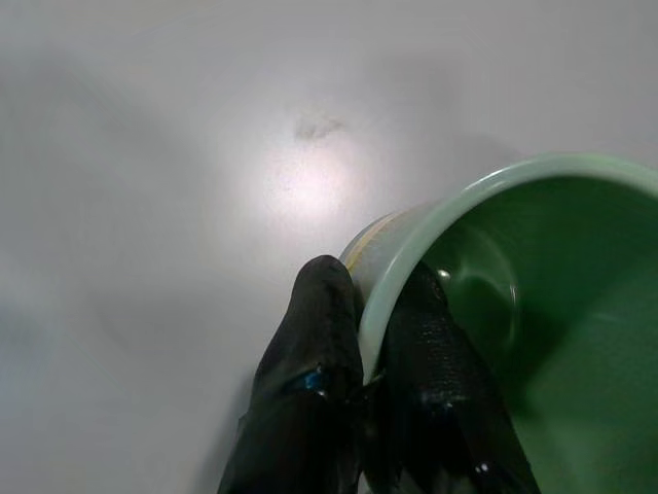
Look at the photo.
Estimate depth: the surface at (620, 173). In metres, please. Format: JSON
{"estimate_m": 0.075}
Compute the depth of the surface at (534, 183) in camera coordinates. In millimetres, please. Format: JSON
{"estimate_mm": 79}
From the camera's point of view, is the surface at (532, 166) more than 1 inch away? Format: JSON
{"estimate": true}
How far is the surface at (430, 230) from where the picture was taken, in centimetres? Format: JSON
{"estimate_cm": 7.3}
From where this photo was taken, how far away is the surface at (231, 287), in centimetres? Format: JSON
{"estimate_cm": 17.8}
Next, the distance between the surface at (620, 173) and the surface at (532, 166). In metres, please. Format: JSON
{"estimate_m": 0.017}
